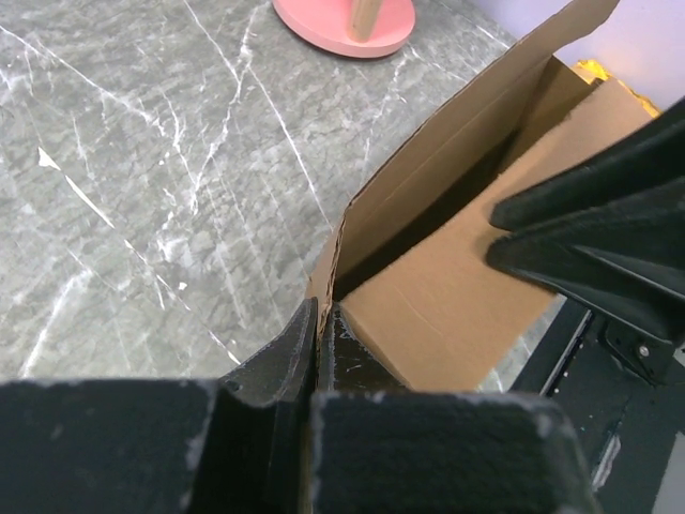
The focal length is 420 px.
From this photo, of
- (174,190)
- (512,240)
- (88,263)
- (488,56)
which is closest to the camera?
(512,240)

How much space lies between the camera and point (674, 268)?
150 mm

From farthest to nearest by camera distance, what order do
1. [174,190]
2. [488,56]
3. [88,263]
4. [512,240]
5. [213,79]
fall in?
1. [488,56]
2. [213,79]
3. [174,190]
4. [88,263]
5. [512,240]

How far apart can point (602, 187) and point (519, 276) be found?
0.05m

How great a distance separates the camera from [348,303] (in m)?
0.17

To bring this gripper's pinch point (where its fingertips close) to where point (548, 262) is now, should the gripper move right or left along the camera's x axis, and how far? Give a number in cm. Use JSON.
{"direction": "right", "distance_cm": 9.3}

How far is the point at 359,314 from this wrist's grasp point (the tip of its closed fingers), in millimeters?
22

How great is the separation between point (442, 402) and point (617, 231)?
5.94 inches

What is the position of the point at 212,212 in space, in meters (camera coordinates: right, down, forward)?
(-0.113, -0.041, 0.368)

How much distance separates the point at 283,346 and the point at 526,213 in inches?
5.73

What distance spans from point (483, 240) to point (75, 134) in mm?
361

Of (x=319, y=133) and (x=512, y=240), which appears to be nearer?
(x=512, y=240)

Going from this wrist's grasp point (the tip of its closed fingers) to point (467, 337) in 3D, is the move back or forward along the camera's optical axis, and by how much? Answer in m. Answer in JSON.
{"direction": "forward", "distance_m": 0.022}

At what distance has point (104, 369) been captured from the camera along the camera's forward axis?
0.966 feet

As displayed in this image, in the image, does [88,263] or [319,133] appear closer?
[88,263]

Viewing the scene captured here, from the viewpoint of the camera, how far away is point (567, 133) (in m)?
0.24

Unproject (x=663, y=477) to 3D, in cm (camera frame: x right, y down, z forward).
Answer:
(28.4, 19.2, 36.6)

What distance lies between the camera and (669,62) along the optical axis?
0.55m

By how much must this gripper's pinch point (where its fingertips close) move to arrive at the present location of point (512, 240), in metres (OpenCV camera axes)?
(0.079, -0.026, 0.029)

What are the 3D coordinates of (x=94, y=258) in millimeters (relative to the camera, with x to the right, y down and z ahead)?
(-193, -1, 325)

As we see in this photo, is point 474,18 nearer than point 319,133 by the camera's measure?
No

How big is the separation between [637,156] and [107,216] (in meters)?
0.36

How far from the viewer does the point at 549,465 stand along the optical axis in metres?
0.03

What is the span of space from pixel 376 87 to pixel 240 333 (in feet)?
1.08

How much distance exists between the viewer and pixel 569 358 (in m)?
0.40

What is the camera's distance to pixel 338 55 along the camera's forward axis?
49.7 centimetres

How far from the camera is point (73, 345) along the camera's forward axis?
0.30 metres
